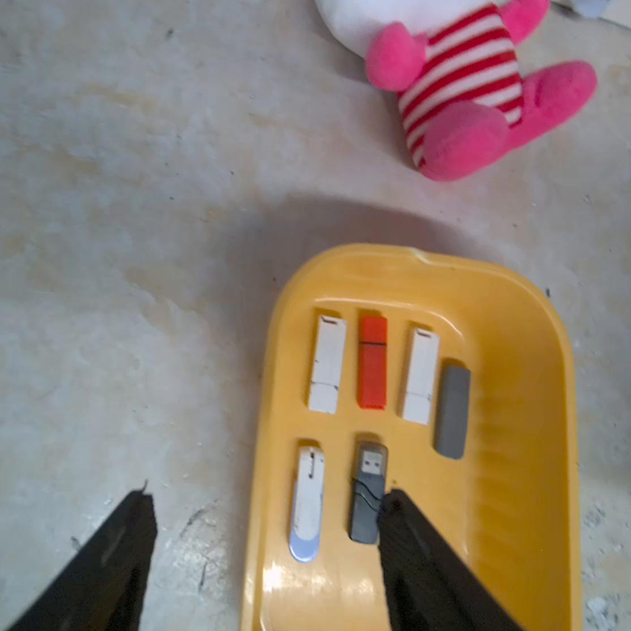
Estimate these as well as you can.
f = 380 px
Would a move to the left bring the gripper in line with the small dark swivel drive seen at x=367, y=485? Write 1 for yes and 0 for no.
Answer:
0
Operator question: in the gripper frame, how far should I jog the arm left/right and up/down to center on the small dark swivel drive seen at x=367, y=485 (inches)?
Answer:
2.2 inches right and 4.5 inches down.
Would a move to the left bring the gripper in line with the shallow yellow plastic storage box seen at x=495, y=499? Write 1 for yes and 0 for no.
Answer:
0
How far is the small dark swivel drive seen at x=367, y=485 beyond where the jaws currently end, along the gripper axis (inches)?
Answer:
3.7 inches forward.
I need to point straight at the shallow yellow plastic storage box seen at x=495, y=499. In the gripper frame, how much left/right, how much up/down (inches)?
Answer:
5.3 inches right and 4.8 inches down.
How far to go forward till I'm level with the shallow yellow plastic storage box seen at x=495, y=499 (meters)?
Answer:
0.090 meters forward.
